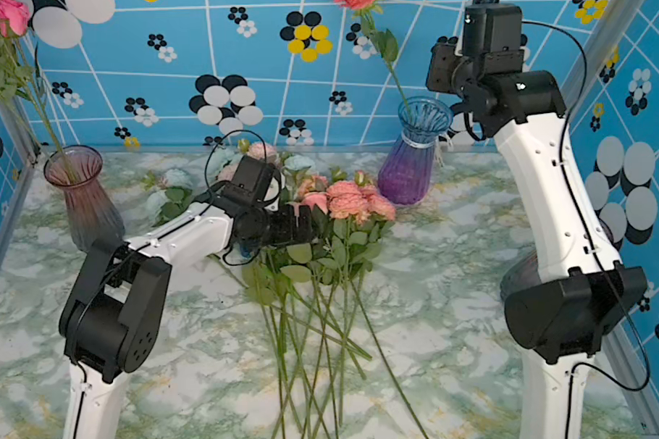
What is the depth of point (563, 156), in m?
0.571
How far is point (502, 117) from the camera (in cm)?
60.0
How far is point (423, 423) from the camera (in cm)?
84.6
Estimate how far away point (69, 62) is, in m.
1.086
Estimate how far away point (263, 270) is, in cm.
99.6
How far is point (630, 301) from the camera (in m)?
0.536
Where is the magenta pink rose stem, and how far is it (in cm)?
(11, 14), 79.8 cm
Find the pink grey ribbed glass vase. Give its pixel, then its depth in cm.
(97, 228), 99.2 cm
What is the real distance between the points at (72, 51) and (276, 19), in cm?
41.1
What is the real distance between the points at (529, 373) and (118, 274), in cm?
48.9
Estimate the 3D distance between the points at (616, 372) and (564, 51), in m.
0.607
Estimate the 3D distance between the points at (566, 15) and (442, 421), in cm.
77.0
